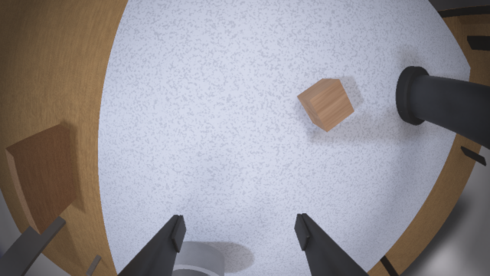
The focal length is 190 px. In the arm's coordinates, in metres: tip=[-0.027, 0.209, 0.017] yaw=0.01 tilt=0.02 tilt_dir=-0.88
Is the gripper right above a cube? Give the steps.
Cube: at (326, 103)
Where the gripper would land: (237, 153)
Offset right in the picture: about 0.084 m
Offset up in the picture: about 0.063 m
Picture right, in the arm's axes = (cos(yaw), sin(yaw)) = (cos(0.01), sin(0.01)) = (1.000, 0.010)
Picture up, in the arm's axes = (-sin(yaw), cos(yaw)) = (-0.010, 1.000)
Move = offset right * picture right + offset up * picture up = 0.084 * (1.000, 0.010) + 0.063 * (-0.010, 1.000) = (0.083, 0.064) m
Target = tip + move = (-0.027, 0.209) + (0.083, 0.064) = (0.056, 0.273) m
Distance to move = sqrt(0.083^2 + 0.064^2) = 0.105 m
Lined up (within 0.02 m)? 0.105 >= 0.02, so no
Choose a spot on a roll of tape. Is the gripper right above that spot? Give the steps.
Roll of tape: at (198, 261)
Where the gripper would land: (237, 153)
Offset right in the picture: about -0.060 m
Offset up in the picture: about -0.157 m
Picture right, in the arm's axes = (cos(yaw), sin(yaw)) = (cos(0.01), sin(0.01)) = (1.000, 0.010)
Picture up, in the arm's axes = (-sin(yaw), cos(yaw)) = (-0.010, 1.000)
Move = offset right * picture right + offset up * picture up = -0.060 * (1.000, 0.010) + (-0.157) * (-0.010, 1.000) = (-0.058, -0.158) m
Target = tip + move = (-0.027, 0.209) + (-0.058, -0.158) = (-0.085, 0.051) m
Distance to move = sqrt((-0.058)^2 + (-0.158)^2) = 0.168 m
Lined up (within 0.02 m)? 0.168 >= 0.02, so no
